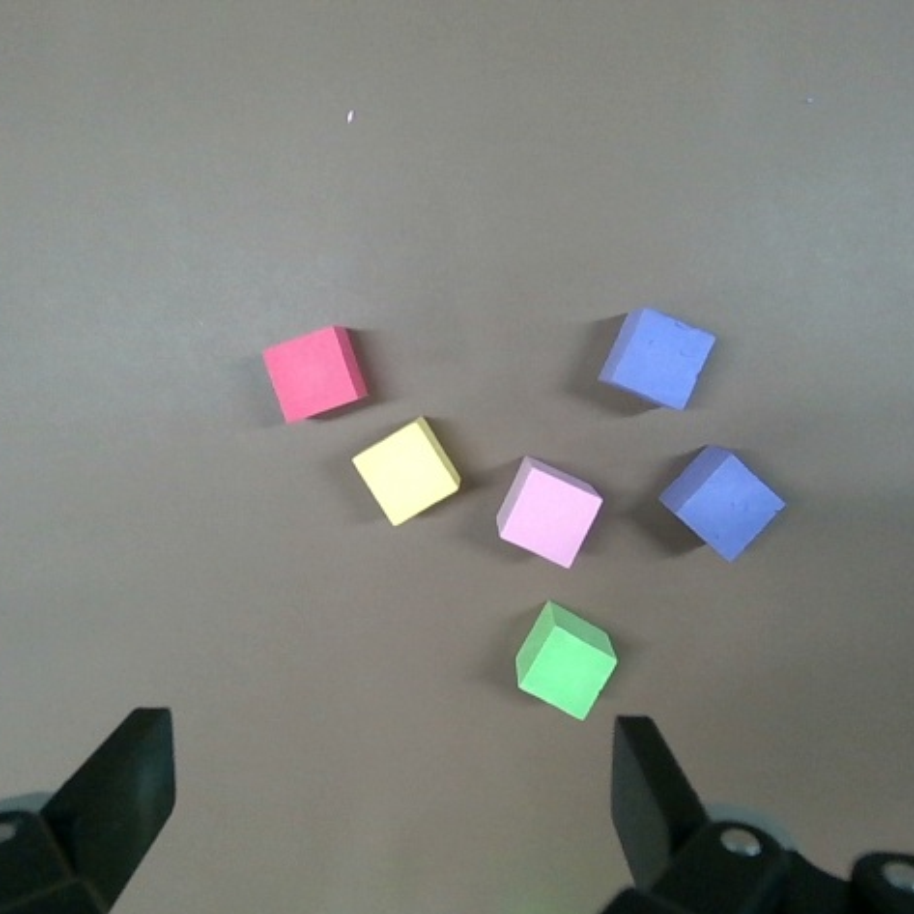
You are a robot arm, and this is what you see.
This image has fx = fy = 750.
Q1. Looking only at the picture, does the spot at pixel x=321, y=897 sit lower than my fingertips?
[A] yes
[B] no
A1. [A]

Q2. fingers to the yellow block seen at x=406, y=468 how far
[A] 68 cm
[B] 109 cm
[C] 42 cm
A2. [C]

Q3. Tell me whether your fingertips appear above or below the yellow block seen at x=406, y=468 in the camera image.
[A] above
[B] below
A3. [B]

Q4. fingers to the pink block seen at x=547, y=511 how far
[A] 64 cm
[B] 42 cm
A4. [B]

